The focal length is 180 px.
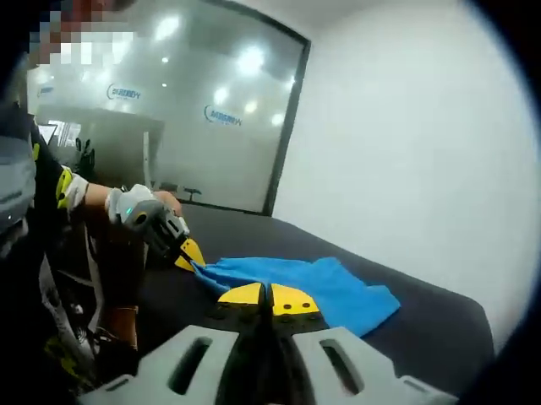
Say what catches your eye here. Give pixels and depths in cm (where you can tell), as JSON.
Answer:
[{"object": "glass partition", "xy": [194, 110]}, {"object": "white wall", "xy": [414, 151], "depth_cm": 48.3}, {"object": "cloth", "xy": [313, 288], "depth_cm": 27.4}, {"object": "table", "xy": [439, 320]}]

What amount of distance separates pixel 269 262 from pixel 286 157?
94.8 centimetres

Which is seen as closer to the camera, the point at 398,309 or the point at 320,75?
the point at 398,309

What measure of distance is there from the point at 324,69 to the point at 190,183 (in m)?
1.17

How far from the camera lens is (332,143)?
0.85m

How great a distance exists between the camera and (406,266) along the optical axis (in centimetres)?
46.1

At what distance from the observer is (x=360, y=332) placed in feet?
0.56

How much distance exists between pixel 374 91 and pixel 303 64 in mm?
807

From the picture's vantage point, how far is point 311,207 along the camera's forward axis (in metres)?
0.92

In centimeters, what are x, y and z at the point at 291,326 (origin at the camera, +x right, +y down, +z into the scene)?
(0.9, 5.4, 6.3)

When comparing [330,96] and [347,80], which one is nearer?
[347,80]

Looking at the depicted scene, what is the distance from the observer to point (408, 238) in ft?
1.56

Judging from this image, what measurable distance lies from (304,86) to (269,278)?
1317 mm

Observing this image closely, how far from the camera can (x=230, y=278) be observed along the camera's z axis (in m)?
0.25

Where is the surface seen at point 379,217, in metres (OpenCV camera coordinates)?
(0.424, 0.059, 0.597)

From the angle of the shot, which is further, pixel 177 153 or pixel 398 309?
pixel 177 153

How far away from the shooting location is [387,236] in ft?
1.81

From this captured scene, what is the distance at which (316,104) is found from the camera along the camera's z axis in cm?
98.6
